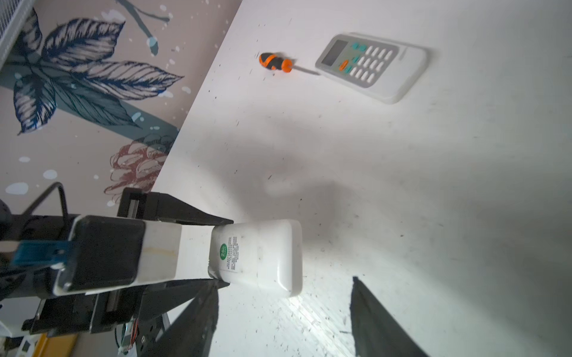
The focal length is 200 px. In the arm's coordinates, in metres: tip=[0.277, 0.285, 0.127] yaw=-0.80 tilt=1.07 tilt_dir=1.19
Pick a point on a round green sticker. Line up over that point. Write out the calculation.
Round green sticker: at (223, 247)
Where the gripper would land: (360, 285)
Gap right in the image ≈ -0.116 m
Gap up in the image ≈ 0.033 m
Image right, in the arm's axes = (cos(yaw), sin(yaw)) = (cos(-0.80), sin(-0.80)) = (0.697, -0.717)
Image up, in the arm's axes = (-sin(yaw), cos(yaw)) = (0.717, 0.697)
Move = gap right * image right + gap up * image up = -0.116 * (0.697, -0.717) + 0.033 * (0.717, 0.697) = (-0.057, 0.106) m
New position = tip + move = (0.277, 0.285) + (-0.057, 0.106) = (0.220, 0.391) m
Distance to move = sqrt((-0.057)^2 + 0.106^2) = 0.120 m
Already lined up (within 0.02 m)? 0.120 >= 0.02, so no
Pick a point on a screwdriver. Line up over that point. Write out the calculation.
Screwdriver: at (273, 62)
Where the gripper would land: (360, 285)
Gap right in the image ≈ -0.088 m
Gap up in the image ≈ 0.323 m
Image right, in the arm's axes = (cos(yaw), sin(yaw)) = (cos(-0.80), sin(-0.80)) = (0.697, -0.717)
Image up, in the arm's axes = (-sin(yaw), cos(yaw)) = (0.717, 0.697)
Move = gap right * image right + gap up * image up = -0.088 * (0.697, -0.717) + 0.323 * (0.717, 0.697) = (0.170, 0.288) m
New position = tip + move = (0.277, 0.285) + (0.170, 0.288) = (0.447, 0.573) m
Distance to move = sqrt(0.170^2 + 0.288^2) = 0.334 m
Already lined up (within 0.02 m)? 0.334 >= 0.02, so no
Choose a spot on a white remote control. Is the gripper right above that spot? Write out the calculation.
White remote control: at (378, 66)
Where the gripper would land: (360, 285)
Gap right in the image ≈ 0.061 m
Gap up in the image ≈ 0.197 m
Image right, in the arm's axes = (cos(yaw), sin(yaw)) = (cos(-0.80), sin(-0.80)) = (0.697, -0.717)
Image up, in the arm's axes = (-sin(yaw), cos(yaw)) = (0.717, 0.697)
Move = gap right * image right + gap up * image up = 0.061 * (0.697, -0.717) + 0.197 * (0.717, 0.697) = (0.184, 0.094) m
New position = tip + move = (0.277, 0.285) + (0.184, 0.094) = (0.461, 0.379) m
Distance to move = sqrt(0.184^2 + 0.094^2) = 0.207 m
Lined up (within 0.02 m)? 0.207 >= 0.02, so no
